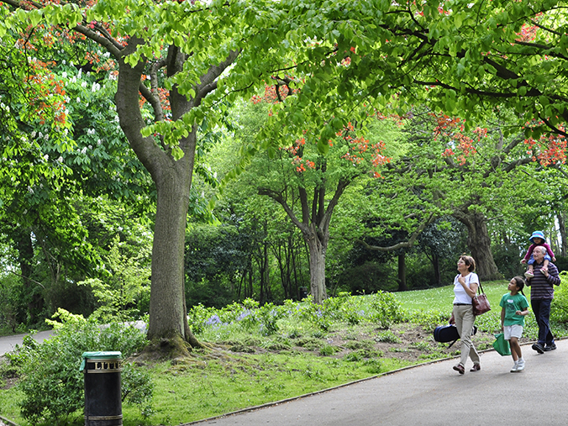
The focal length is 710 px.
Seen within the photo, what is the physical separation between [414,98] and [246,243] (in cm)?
3610

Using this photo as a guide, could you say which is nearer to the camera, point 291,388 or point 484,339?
point 291,388

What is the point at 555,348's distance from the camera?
533 inches

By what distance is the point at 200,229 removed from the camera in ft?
128

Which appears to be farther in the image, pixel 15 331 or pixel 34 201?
pixel 15 331

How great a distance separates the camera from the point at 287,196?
1245 inches

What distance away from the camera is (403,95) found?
7.71 m

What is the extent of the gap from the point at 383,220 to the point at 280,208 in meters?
6.63

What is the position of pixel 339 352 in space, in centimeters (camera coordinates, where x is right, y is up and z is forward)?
(112, -281, 1434)

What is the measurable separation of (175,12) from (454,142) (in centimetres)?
2641

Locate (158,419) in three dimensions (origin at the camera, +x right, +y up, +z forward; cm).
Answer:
(-157, -259, 881)

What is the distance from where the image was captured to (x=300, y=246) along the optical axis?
47.5 meters

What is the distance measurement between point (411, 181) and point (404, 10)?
87.4ft

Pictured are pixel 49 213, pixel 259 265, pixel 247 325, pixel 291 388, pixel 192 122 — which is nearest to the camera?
pixel 192 122

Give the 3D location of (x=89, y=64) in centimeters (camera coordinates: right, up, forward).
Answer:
(-565, 432, 2044)

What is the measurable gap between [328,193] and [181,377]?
737 inches

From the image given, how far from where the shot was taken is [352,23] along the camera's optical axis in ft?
19.8

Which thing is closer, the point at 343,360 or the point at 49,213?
the point at 343,360

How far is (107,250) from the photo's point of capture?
29133mm

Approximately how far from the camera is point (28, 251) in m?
32.2

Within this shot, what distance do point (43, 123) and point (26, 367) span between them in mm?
8355

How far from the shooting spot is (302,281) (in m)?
47.7

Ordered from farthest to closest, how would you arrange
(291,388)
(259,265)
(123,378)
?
(259,265), (291,388), (123,378)
